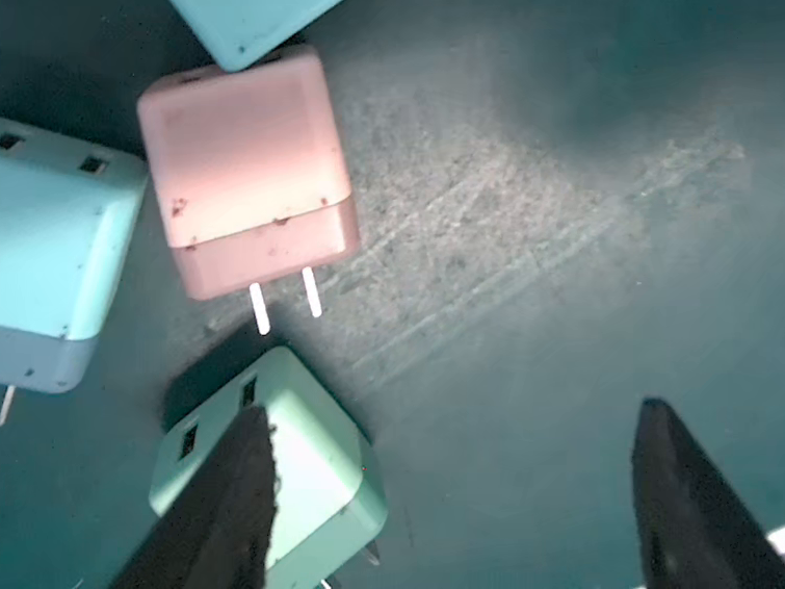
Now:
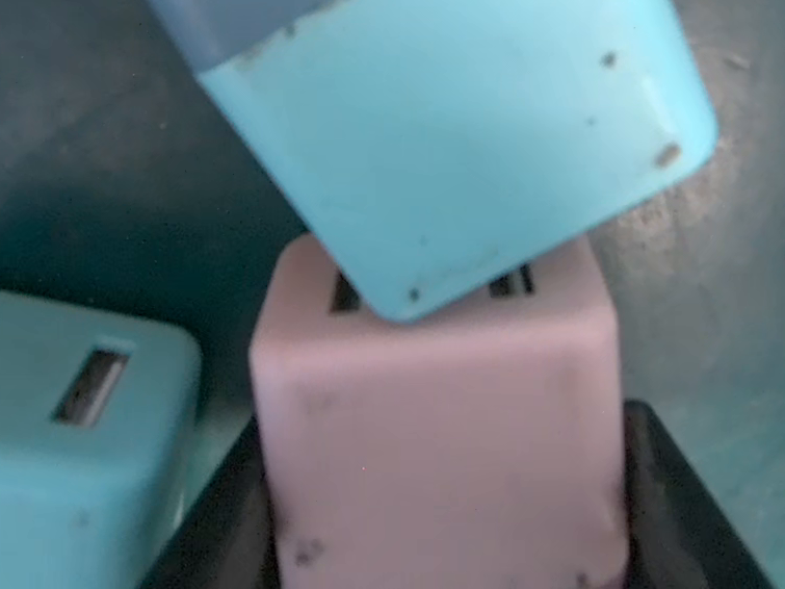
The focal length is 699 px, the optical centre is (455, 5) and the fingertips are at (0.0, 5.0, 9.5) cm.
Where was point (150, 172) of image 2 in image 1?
[93, 55]
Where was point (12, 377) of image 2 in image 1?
[51, 154]
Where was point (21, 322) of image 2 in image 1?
[45, 138]
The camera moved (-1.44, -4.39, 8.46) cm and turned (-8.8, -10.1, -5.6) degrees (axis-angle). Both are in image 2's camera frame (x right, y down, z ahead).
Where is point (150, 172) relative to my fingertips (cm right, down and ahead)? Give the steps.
Same point in image 1: (93, 55)
Lens distortion: small
With the camera's turn undone = (93, 55) rotated by (8.8, 10.1, 5.6) degrees = (239, -80)
Parallax in y = -80 - 172 = -252 px
Pixels from centre = -80 - 5 = -85 px
Depth = (focal length * move down - pixels from centre * move ahead) / parallax = (699 * (-4.39) - (-85) * 8.46) / (-252) = (-3068.61 - (-719.1)) / (-252) = -2349.51 / (-252) = 9.3 cm
Right of the camera = (x - centre x) * depth / focal length = (150 - 455) * 9.3 / 699 = -4.1 cm
Down from the camera = (y - centre y) * depth / focal length = (172 - 5) * 9.3 / 699 = 2.2 cm
Offset = (right, down, depth) - fingertips = (-4.1, 2.2, 9.3) - (0.0, 5.0, 9.5) = (-4.1, -2.8, -0.2) cm
Between the fingers? no
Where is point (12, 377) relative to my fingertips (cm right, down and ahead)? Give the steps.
Same point in image 1: (51, 154)
Lens distortion: small
With the camera's turn undone = (51, 154) rotated by (8.8, 10.1, 5.6) degrees = (200, 7)
Parallax in y = 7 - 377 = -370 px
Pixels from centre = 7 - 5 = 2 px
Depth = (focal length * move down - pixels from centre * move ahead) / parallax = (699 * (-4.39) - 2 * 8.46) / (-370) = (-3068.61 - 16.92) / (-370) = -3085.53 / (-370) = 8.3 cm
Right of the camera ≈ -5.3 cm
Down from the camera ≈ 4.1 cm
Offset = (right, down, depth) - fingertips = (-5.3, 4.1, 8.3) - (0.0, 5.0, 9.5) = (-5.3, -0.9, -1.2) cm
Between the fingers? no
